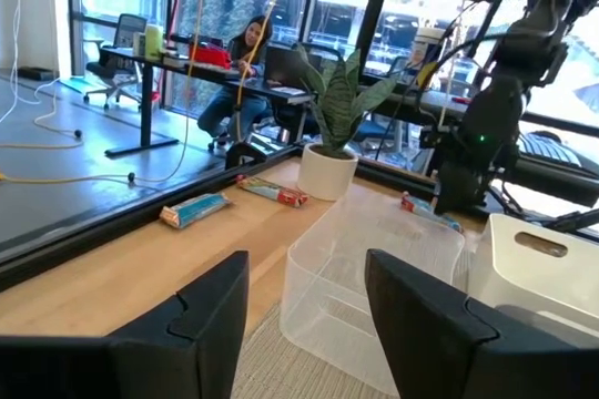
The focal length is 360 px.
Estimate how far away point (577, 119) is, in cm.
274.5
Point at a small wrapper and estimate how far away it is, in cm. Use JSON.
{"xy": [291, 197], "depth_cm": 57.2}
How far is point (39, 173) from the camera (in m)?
2.433
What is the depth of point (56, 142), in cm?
294.6
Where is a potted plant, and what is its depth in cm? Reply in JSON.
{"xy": [341, 106], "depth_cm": 58.4}
